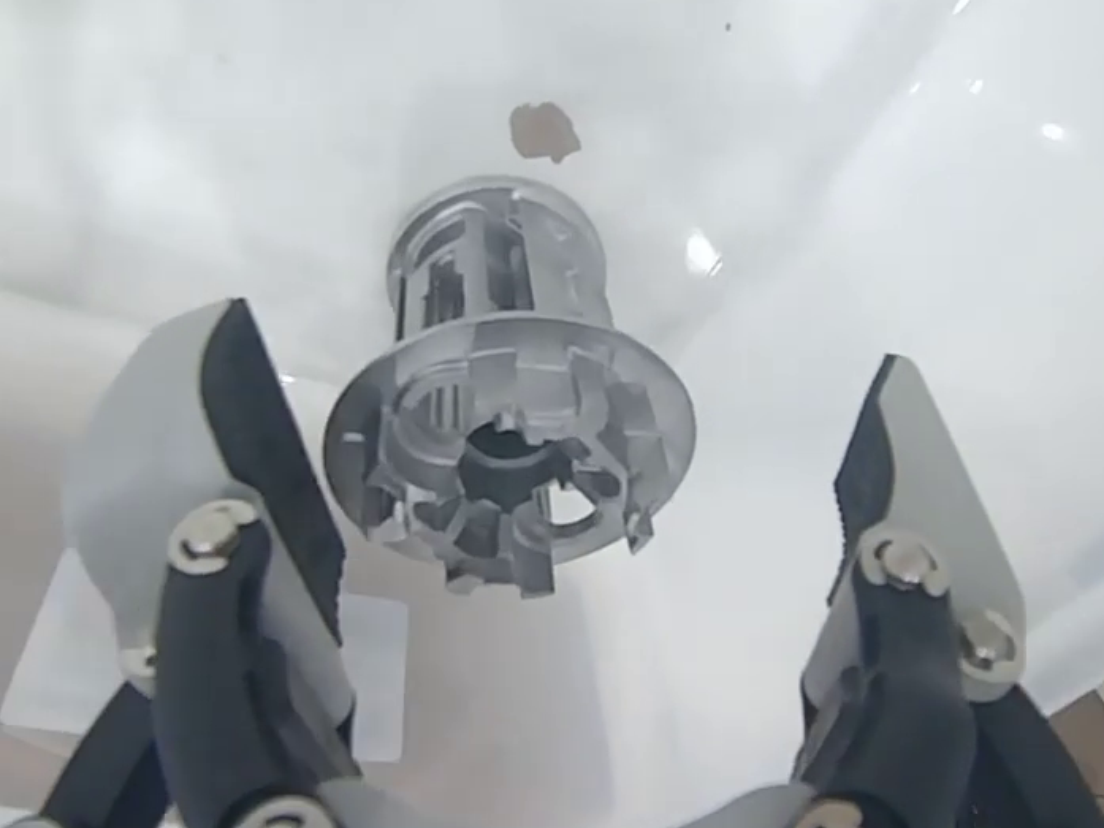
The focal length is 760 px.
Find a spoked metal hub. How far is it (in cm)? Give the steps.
Pixel: (513, 436)
Opposite edges: (392, 348), (690, 455)
Span in the image = sqrt((690 - 392)**2 + (455 - 348)**2) = 317 px
Actual span ~ 5.2 cm
Distance from the camera = focal length * actual span / span in the image = 760 * 5.2 / 317 = 12.5 cm
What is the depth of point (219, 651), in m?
0.078
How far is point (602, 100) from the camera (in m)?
0.146
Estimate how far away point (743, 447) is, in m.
0.207
